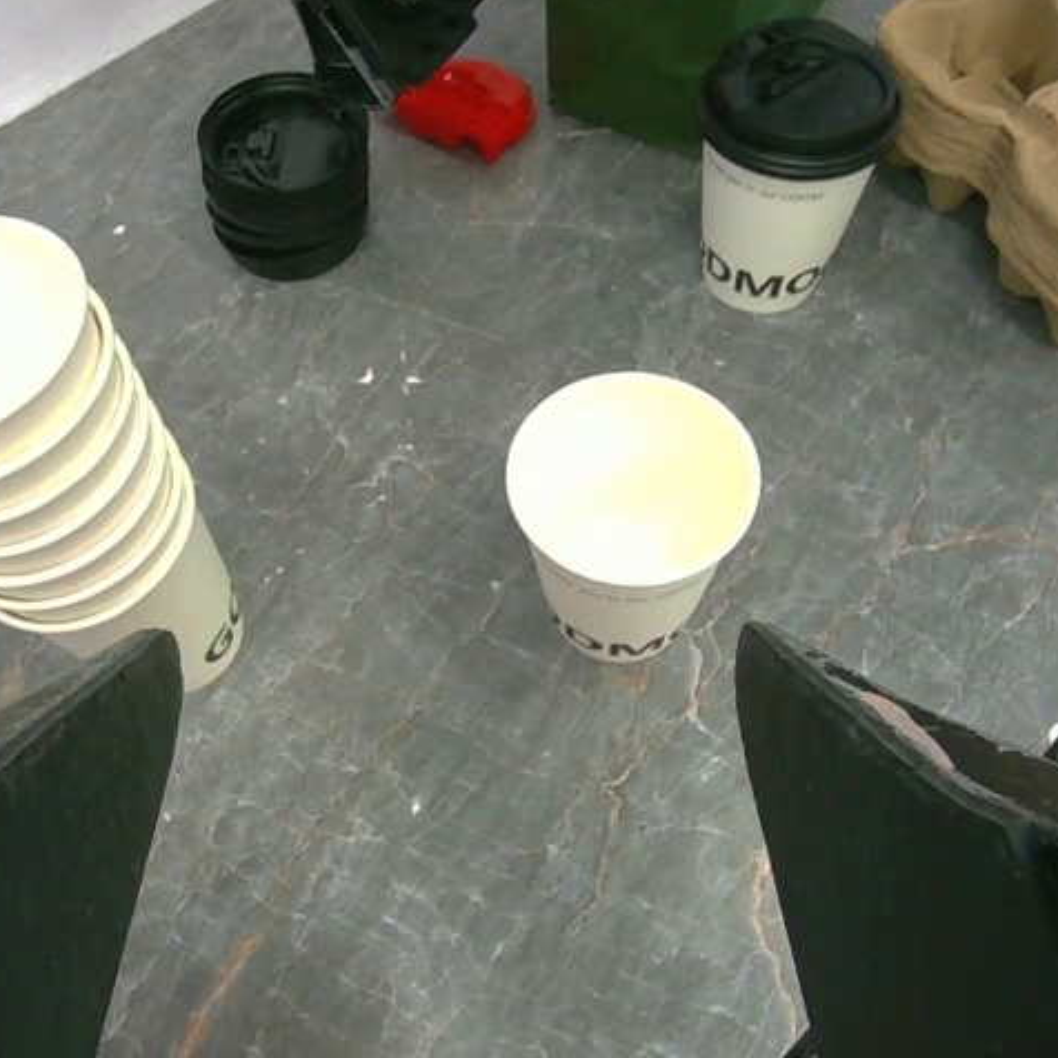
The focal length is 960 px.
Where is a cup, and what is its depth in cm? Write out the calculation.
Location: (630, 470)
Opposite edges: (513, 437), (715, 567)
Size in the image = √((715 − 513)² + (567 − 437)²) = 240 px
True size ≈ 8.7 cm
Depth = focal length × true size / size in the image = 960 × 8.7 / 240 = 34.8 cm
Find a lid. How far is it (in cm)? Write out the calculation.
Location: (801, 101)
Opposite edges: (701, 100), (899, 100)
Size in the image = 899 − 701 = 198 px
True size ≈ 8.4 cm
Depth = focal length × true size / size in the image = 960 × 8.4 / 198 = 40.7 cm
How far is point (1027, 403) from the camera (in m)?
0.468
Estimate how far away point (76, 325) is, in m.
0.265
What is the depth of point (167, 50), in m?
0.671
